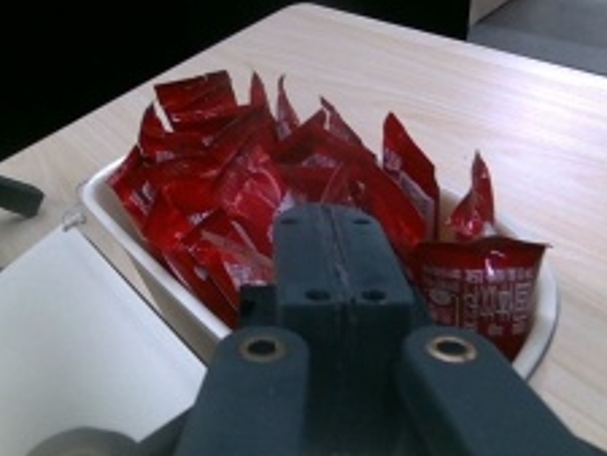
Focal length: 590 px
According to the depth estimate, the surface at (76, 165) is 49.6 cm from the camera.
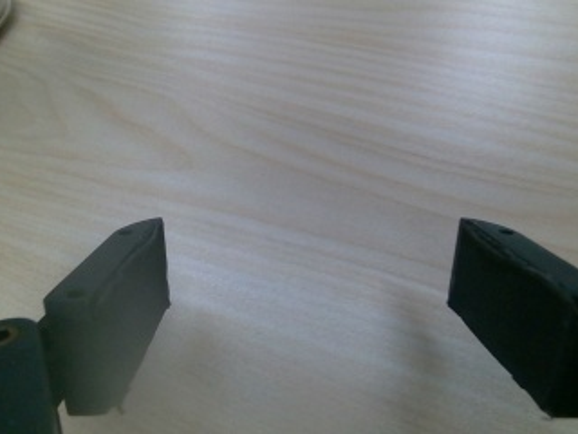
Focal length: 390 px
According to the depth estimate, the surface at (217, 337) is 11.7 cm from the camera.
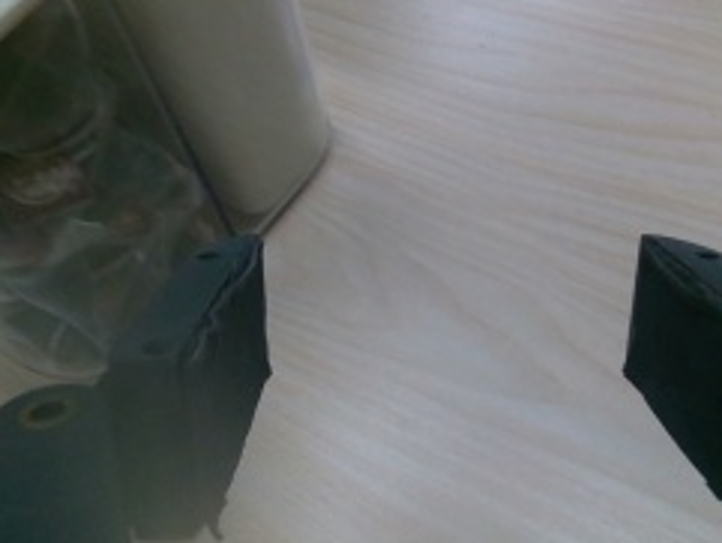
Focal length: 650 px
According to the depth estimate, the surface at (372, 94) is 28.3 cm from the camera.
